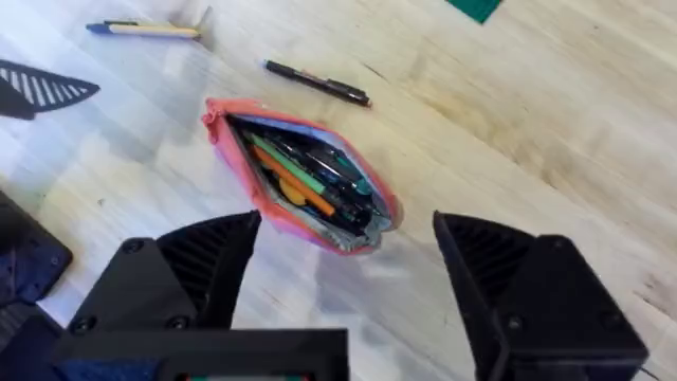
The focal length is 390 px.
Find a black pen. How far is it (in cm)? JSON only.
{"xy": [318, 80], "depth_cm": 44.4}
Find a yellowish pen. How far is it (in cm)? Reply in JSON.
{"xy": [143, 29], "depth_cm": 47.6}
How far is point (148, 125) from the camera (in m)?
0.466
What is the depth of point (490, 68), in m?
0.433
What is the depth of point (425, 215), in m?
0.421
